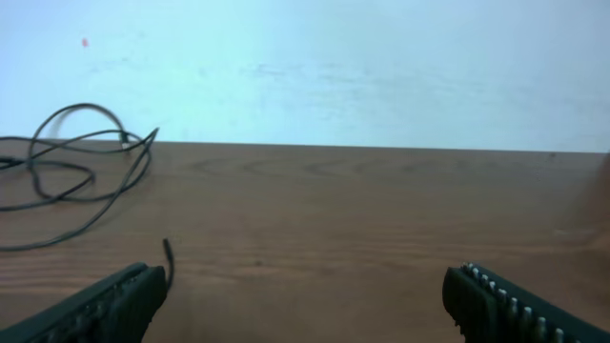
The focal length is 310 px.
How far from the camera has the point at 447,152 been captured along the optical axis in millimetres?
711

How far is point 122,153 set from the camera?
0.523 metres

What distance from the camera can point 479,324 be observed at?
84mm

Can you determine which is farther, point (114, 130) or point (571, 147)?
point (571, 147)

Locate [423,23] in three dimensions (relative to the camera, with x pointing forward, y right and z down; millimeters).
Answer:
(582, 219, -281)

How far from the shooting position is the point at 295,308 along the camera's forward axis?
0.982 ft

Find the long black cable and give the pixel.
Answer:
[169, 256]

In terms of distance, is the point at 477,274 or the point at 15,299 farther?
the point at 15,299

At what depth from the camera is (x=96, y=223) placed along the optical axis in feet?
1.203

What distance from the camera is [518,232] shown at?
460mm

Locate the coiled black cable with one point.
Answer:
(77,163)

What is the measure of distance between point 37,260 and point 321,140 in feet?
1.565

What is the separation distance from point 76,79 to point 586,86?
1.067 metres

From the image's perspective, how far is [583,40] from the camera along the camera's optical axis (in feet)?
2.203

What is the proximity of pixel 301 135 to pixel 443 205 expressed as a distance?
29.5 cm

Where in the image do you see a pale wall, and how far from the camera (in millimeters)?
[333,66], 582 millimeters

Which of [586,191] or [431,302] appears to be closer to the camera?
[431,302]

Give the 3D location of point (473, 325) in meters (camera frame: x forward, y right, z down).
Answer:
(0.087, 0.047, 0.044)

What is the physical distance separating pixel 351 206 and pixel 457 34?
420mm

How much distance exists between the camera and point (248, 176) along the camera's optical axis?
507mm
